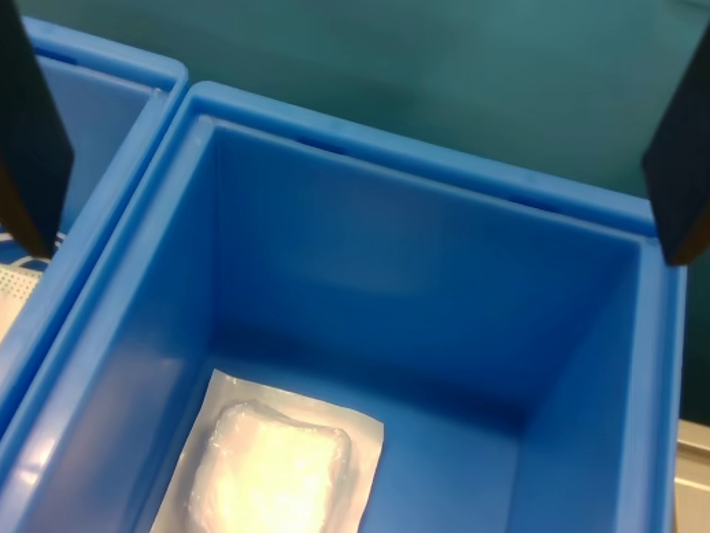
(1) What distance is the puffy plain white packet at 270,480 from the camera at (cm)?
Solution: It's 28.7 cm away.
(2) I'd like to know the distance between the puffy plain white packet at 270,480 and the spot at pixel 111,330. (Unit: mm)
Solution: Somewhere around 99 mm.
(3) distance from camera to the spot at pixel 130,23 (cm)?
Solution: 44.1 cm from the camera.
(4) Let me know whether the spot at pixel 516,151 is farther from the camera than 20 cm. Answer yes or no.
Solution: Yes.
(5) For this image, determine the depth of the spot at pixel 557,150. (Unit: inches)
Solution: Maybe 17.2 in.
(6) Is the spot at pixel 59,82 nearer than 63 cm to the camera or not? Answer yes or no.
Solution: Yes.
